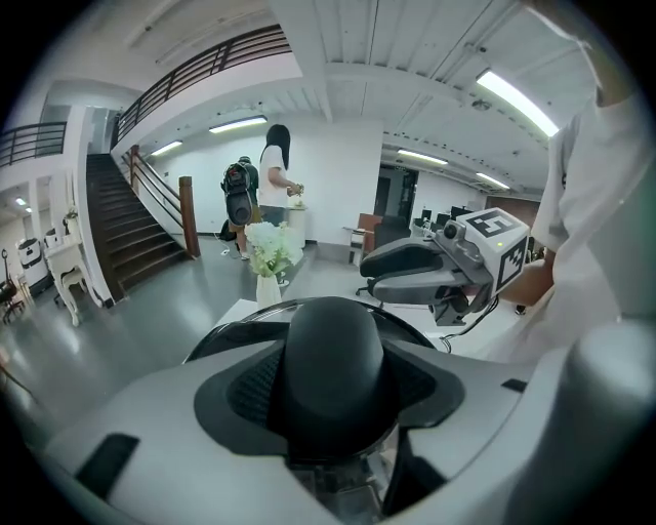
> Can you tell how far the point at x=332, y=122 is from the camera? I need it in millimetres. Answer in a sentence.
The depth of the point at x=332, y=122 is 2253 millimetres.
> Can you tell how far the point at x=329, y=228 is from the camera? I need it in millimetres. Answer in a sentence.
The depth of the point at x=329, y=228 is 3010 millimetres.
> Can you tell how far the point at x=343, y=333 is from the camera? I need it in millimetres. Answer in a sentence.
The depth of the point at x=343, y=333 is 98 millimetres.
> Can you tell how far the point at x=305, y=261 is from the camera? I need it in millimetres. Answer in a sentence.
The depth of the point at x=305, y=261 is 2352 millimetres.
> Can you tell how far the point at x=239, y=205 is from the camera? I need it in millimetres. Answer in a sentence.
The depth of the point at x=239, y=205 is 1729 millimetres.
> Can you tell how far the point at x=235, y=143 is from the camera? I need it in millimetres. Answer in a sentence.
The depth of the point at x=235, y=143 is 2445 millimetres.
